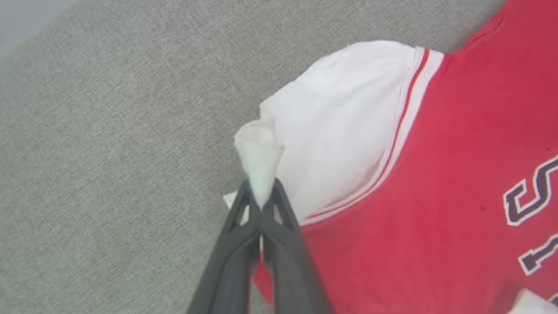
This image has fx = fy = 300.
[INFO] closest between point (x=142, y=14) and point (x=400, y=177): point (x=400, y=177)
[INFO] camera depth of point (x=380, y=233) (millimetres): 182
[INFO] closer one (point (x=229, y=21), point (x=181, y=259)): point (x=181, y=259)
